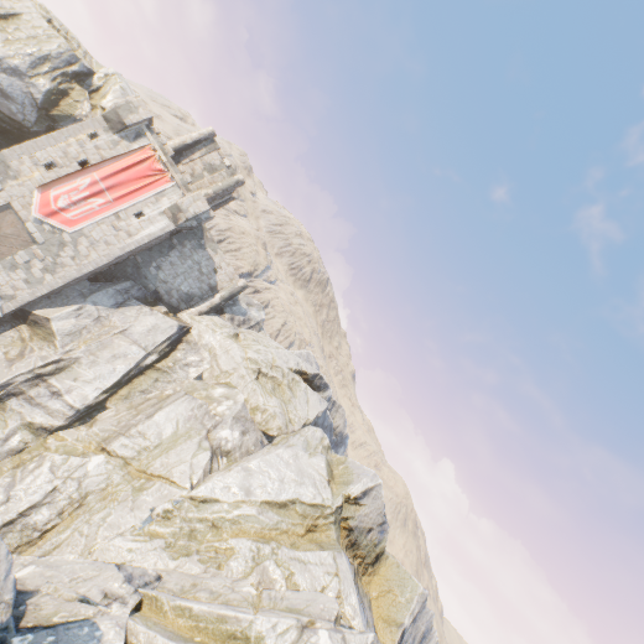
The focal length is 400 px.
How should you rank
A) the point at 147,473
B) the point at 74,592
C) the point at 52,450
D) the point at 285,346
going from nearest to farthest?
the point at 74,592 → the point at 147,473 → the point at 52,450 → the point at 285,346

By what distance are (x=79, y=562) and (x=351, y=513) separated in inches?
512

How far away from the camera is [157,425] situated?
24.0 meters

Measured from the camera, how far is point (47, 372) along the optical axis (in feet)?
85.4

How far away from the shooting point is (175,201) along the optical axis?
29886mm

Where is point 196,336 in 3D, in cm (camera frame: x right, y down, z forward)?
(-976, 101, 3190)

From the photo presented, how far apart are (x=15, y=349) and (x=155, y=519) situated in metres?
15.5

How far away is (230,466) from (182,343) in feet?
38.5

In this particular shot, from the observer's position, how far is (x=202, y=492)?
2067 cm

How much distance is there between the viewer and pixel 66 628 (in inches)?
483

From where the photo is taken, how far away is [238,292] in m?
34.4

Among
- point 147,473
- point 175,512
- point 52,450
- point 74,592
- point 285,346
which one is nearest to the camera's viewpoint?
point 74,592

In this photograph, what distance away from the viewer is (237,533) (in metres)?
20.2

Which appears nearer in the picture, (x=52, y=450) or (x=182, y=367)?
(x=52, y=450)

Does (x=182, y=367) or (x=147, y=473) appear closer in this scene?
(x=147, y=473)

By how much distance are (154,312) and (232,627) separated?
2249 cm

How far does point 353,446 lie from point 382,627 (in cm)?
5821

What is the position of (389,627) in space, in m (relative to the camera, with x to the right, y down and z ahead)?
(3.62, 16.07, 21.90)

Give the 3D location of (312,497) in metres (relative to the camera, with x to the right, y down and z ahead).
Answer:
(-0.46, 9.45, 22.33)

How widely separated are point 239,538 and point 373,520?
27.2ft

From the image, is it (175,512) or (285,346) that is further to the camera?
(285,346)

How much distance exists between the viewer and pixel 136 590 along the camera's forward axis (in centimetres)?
1464

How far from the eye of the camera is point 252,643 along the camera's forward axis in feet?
43.9
